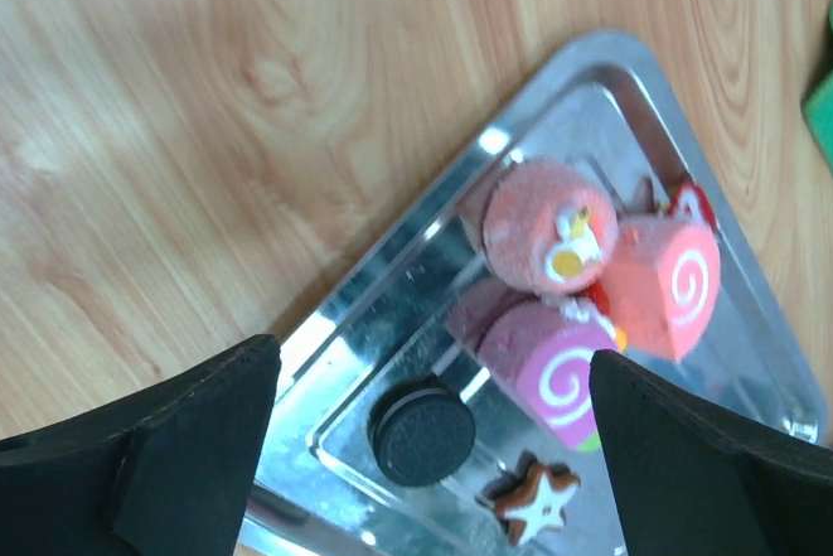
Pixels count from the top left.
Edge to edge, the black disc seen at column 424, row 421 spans 1.7 in.
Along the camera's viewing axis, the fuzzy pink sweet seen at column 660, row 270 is 8.5 in out.
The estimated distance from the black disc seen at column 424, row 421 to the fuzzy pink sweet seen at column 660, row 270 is 4.5 in.
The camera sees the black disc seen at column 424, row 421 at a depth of 9.0 in.
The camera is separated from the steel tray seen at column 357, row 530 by 9.8 in.
